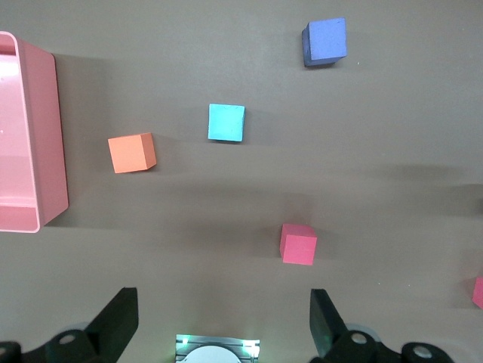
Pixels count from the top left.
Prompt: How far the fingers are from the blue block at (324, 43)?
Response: It measures 447 mm.

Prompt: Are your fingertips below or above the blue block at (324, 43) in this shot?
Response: In the shot, the fingertips are below the blue block at (324, 43).

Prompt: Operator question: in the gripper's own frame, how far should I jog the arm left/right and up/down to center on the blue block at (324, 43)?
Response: The gripper should go 141 mm to the right and 263 mm up.

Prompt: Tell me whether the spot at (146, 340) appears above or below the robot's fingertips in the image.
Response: In the image, the spot at (146, 340) is below the robot's fingertips.

